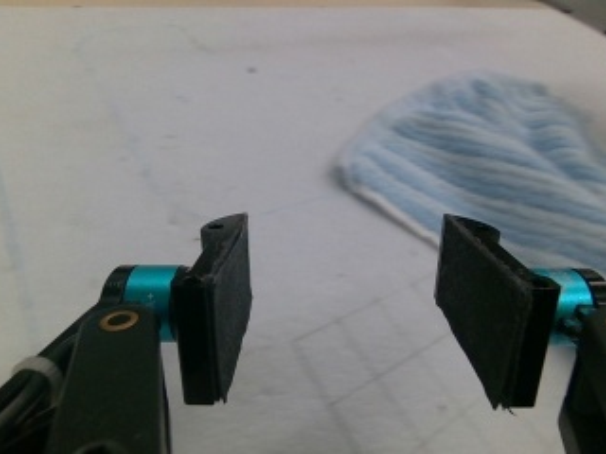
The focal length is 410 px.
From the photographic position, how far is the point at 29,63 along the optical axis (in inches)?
8.50

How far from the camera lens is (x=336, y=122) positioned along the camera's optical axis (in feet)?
0.792

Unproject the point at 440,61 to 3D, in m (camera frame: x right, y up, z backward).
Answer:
(0.114, 0.138, -0.340)

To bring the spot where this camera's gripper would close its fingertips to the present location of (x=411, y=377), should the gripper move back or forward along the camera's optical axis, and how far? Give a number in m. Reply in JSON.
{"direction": "forward", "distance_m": 0.029}

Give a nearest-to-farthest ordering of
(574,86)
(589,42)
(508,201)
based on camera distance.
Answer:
(508,201), (574,86), (589,42)

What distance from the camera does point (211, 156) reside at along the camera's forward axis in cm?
19.8

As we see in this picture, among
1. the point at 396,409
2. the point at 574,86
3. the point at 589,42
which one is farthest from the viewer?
the point at 589,42

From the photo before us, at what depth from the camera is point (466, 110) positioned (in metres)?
0.283

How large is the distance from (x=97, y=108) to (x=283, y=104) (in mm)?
99

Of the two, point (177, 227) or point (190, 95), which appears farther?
point (190, 95)

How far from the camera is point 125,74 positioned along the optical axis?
22.8 cm

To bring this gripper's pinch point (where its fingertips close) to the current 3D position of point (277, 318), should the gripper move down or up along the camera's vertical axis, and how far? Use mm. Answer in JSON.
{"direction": "down", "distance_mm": 25}

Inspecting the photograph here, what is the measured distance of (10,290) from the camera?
132 millimetres

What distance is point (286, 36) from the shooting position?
1.007 feet

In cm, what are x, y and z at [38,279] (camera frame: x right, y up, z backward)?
(-8.8, -1.7, -13.7)

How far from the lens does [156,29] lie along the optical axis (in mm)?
271

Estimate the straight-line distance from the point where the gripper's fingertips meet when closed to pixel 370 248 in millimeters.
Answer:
68

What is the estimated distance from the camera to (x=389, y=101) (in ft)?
0.899

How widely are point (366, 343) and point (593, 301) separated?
84 mm

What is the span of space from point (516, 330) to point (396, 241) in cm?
11.6

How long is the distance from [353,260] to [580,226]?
12.9 centimetres

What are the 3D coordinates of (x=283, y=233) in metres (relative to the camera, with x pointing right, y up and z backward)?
(-0.008, -0.003, -0.174)

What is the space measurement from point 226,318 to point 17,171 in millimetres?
138

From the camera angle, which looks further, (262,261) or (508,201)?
(508,201)

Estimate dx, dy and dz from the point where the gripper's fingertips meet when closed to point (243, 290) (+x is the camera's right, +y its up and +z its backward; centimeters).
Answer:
(-2.4, -0.7, 1.8)

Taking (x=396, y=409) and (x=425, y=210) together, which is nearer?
(x=396, y=409)

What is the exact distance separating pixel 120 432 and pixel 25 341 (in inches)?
3.83
